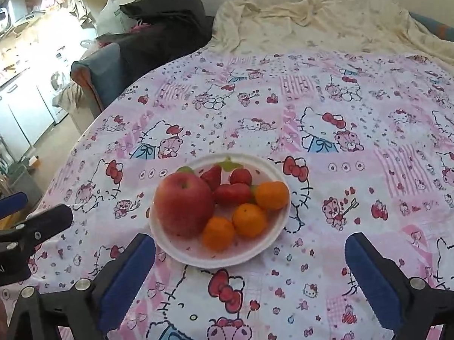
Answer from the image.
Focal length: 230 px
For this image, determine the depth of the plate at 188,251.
0.279 m
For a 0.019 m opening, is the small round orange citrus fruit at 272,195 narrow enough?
No
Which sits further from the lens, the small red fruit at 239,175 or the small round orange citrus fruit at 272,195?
The small red fruit
